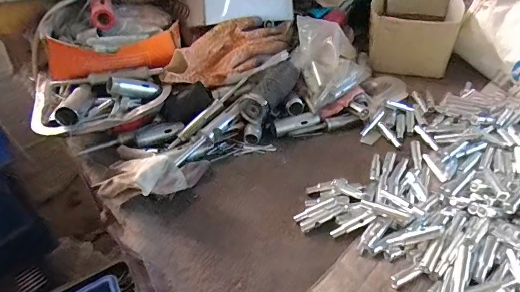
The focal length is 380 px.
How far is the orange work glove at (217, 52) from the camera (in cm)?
57.3
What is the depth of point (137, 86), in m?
0.510
